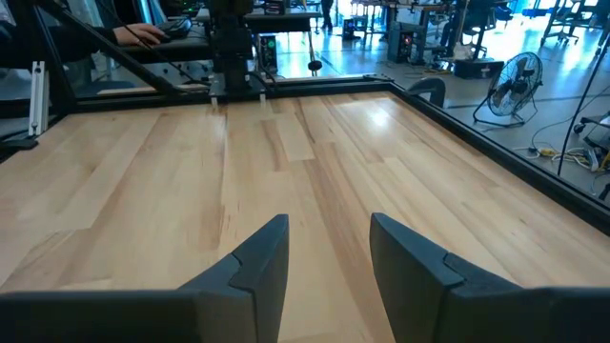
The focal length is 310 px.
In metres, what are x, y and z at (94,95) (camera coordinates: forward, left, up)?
(0.705, 0.478, 0.179)

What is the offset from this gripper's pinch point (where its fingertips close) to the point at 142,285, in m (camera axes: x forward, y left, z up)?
(0.156, 0.149, -0.078)

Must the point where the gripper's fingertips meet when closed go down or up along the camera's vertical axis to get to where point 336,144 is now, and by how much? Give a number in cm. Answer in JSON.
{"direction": "up", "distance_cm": 6.6}

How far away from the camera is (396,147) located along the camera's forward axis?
49.0 centimetres

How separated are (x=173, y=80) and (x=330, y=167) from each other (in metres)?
0.668

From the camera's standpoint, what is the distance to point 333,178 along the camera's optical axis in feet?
1.354

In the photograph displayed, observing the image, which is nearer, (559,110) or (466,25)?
(559,110)

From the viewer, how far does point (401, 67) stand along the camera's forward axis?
4600mm

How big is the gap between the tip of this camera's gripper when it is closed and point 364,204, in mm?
260

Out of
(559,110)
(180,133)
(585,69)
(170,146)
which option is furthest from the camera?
(585,69)

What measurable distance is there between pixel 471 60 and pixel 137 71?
451.8 centimetres

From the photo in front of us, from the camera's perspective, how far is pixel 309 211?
352 mm

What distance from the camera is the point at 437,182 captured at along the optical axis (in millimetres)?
399

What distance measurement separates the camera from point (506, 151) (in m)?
0.439

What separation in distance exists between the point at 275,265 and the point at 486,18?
529.9 cm

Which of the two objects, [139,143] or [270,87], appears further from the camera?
[270,87]

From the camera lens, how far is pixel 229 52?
655mm

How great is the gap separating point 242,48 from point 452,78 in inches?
166.08

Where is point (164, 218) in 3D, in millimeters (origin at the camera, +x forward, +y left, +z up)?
(344, 155, -51)

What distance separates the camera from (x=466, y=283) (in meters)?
0.061

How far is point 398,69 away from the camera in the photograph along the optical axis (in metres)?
4.479

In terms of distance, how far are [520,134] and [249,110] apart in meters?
2.765

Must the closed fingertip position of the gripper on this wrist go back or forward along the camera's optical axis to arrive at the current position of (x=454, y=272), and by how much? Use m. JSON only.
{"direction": "back", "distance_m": 0.044}

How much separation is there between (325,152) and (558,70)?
476.3 centimetres

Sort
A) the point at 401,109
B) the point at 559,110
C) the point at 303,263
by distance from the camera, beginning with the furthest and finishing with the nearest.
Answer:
the point at 559,110
the point at 401,109
the point at 303,263

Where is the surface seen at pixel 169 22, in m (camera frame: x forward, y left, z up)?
(1.283, 0.559, 0.633)
